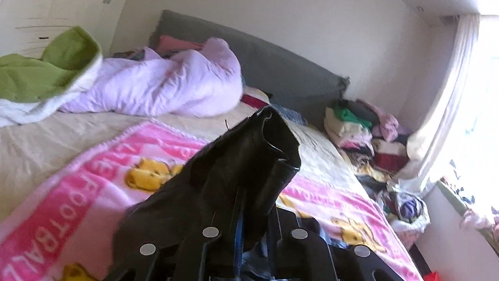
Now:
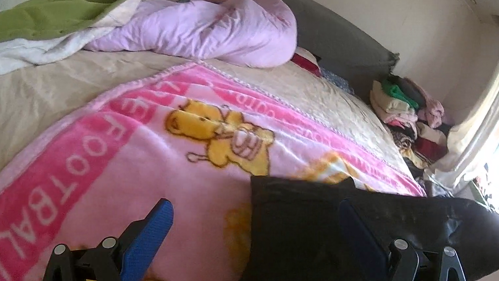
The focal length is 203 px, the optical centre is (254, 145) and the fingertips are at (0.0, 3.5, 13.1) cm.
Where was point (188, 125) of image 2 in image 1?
[141, 180]
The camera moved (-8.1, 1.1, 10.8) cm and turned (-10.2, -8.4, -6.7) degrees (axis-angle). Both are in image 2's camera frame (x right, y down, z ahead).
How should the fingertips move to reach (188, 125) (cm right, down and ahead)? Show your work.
Match in image 1: (141, 180)
Lens distortion: too large to triangulate
Depth by eye ~ 32.5 cm
Right of the camera ~ -10.9 cm
Down from the camera ~ -3.4 cm
Offset = (right, down, depth) - fingertips = (-10.9, -3.4, 32.5) - (0.0, 3.5, 13.1) = (-10.9, -6.9, 19.4) cm
Between the fingers? no
